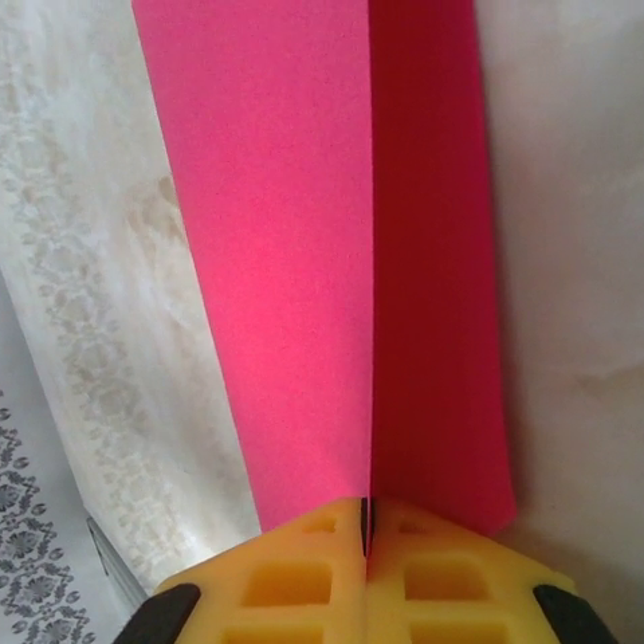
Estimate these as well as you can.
> How far left or right, up or down, and forward or back must the fingertips move to reach the pink paper seen at (322, 120)? Reply in plain English.
7 mm left, 66 mm up and 20 mm forward in the hand's frame.
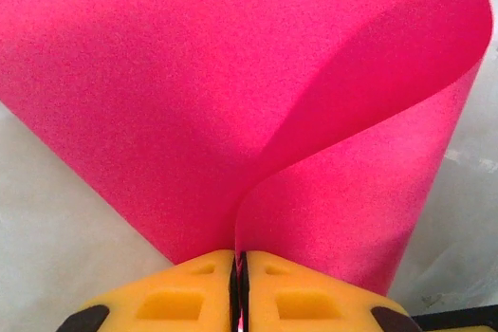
> How far left or right, up or down, and forward or back must the fingertips move to reach the pink paper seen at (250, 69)? Reply in plain English.
2 mm right, 48 mm up and 11 mm forward in the hand's frame.
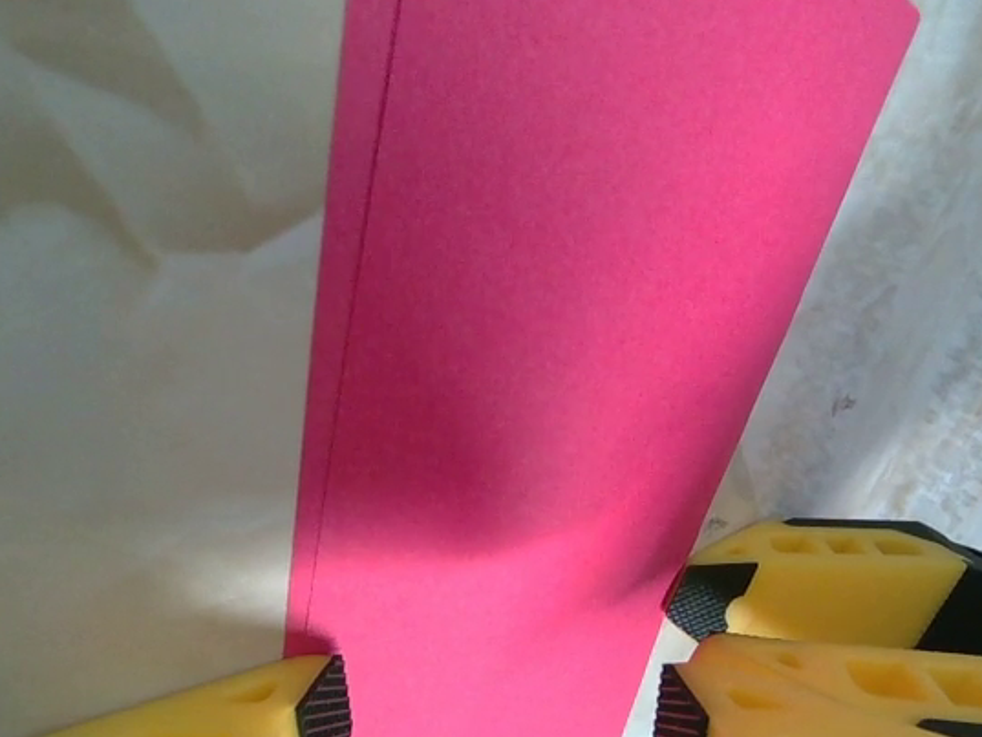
> How far left or right, up or down, and forward or back must the fingertips move to reach the pink paper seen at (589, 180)? Reply in plain English.
10 mm right, 61 mm up and 21 mm forward in the hand's frame.
